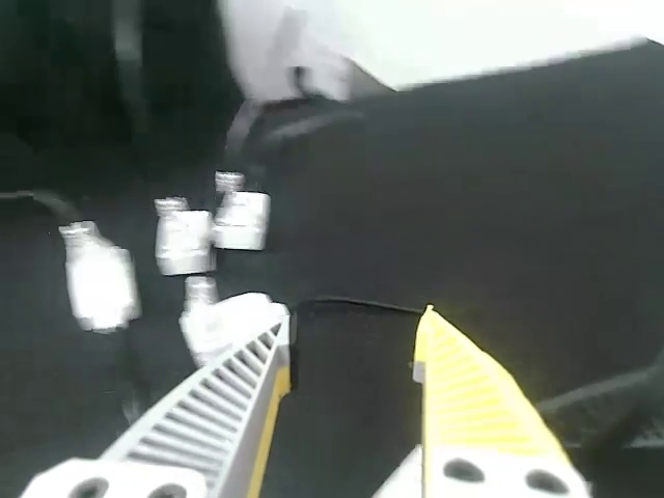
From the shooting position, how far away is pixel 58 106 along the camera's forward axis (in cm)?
41.3

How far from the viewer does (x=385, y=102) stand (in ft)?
1.638

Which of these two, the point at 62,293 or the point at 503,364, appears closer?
the point at 503,364

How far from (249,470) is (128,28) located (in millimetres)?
427

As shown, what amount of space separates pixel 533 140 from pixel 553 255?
15.6cm

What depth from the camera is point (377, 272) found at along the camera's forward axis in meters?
0.330

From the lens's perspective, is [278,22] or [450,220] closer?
[450,220]

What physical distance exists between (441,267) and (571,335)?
0.090 m

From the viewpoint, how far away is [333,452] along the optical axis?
0.242 metres

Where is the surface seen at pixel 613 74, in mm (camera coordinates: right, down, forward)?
(344, -198, 556)

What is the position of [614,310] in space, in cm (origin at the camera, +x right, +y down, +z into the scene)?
(19.3, 4.5, 31.1)

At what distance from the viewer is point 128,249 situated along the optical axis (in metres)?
0.341

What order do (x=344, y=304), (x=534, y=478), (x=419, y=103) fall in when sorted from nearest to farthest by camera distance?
(x=534, y=478) → (x=344, y=304) → (x=419, y=103)

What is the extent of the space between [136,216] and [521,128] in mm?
368

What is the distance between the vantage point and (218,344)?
0.264m

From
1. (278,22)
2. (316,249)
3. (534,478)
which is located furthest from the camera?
(278,22)

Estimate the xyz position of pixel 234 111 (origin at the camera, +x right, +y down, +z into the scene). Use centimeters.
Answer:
(-8.8, -13.4, 48.3)

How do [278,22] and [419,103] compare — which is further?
[278,22]

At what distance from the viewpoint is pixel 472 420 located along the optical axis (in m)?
0.087

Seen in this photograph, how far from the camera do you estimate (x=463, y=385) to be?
0.097 m

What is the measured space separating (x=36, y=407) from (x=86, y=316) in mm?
58

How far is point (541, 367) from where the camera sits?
280 mm

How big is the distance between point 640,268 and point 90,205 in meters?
0.414
